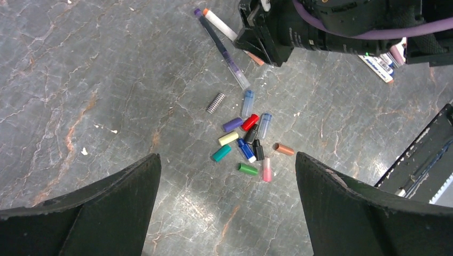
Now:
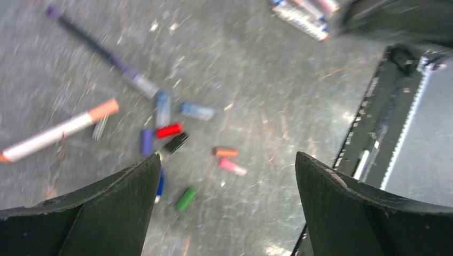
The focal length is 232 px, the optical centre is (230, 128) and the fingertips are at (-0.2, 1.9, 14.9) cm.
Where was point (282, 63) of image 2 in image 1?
[349, 92]
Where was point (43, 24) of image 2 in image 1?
[189, 17]
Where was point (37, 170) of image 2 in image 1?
[153, 118]
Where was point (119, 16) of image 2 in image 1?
[239, 23]
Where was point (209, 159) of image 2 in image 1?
[270, 150]
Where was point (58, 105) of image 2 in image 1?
[180, 76]
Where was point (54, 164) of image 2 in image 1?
[165, 116]
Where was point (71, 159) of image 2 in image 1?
[176, 117]
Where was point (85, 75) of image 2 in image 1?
[203, 60]
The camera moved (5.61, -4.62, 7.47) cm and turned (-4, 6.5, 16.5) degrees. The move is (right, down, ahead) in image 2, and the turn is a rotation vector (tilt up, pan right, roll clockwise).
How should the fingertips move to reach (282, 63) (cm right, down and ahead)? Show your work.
Same point in image 1: (349, 92)
Lens distortion: small
With the camera's turn undone = (349, 92) rotated by (4, -6.5, -16.5) degrees = (303, 50)
Disparity in x = 303 − 282 = 21 px
Pixels from centre = 303 − 230 = 73 px
Depth = (focal length × move right − pixels from centre × move ahead) ÷ disparity = (232 × 5.61 − 73 × 7.47) ÷ 21 = (1301.52 − 545.31) ÷ 21 = 756.21 ÷ 21 = 36.0 cm
Right of the camera ≈ 8.2 cm
Down from the camera ≈ -10.3 cm
From the fingertips = (right, down, depth) − fingertips = (8.2, -10.3, 36.0) − (-0.2, 1.9, 14.9) = (8.4, -12.2, 21.1) cm
If I closed now, would that point be between the fingertips? no
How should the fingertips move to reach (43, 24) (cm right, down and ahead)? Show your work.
Same point in image 1: (189, 17)
Lens distortion: small
With the camera's turn undone = (189, 17) rotated by (4, -6.5, -16.5) degrees = (125, 14)
Disparity in x = 125 − 43 = 82 px
Pixels from centre = 125 − 230 = -105 px
Depth = (focal length × move right − pixels from centre × move ahead) ÷ disparity = (232 × 5.61 − (-105) × 7.47) ÷ 82 = (1301.52 − (-784.35)) ÷ 82 = 2085.87 ÷ 82 = 25.4 cm
Right of the camera ≈ -20.8 cm
Down from the camera ≈ -11.6 cm
From the fingertips = (right, down, depth) − fingertips = (-20.8, -11.6, 25.4) − (-0.2, 1.9, 14.9) = (-20.6, -13.5, 10.5) cm
If I closed now, would that point be between the fingertips? no
